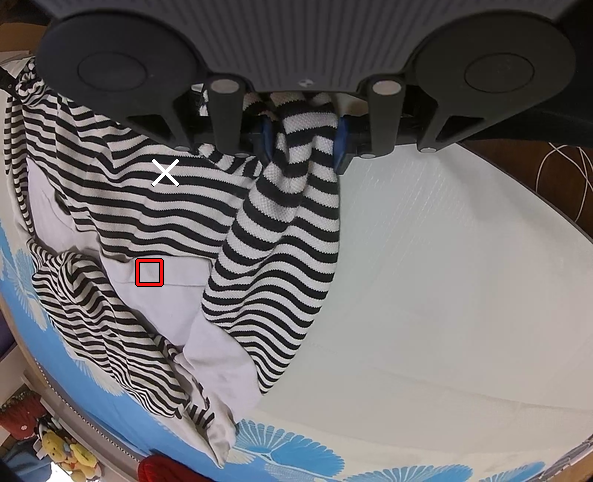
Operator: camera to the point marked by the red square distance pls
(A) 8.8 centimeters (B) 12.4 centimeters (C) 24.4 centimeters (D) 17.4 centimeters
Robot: (C) 24.4 centimeters
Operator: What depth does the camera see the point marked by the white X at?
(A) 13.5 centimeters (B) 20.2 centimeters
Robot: (B) 20.2 centimeters
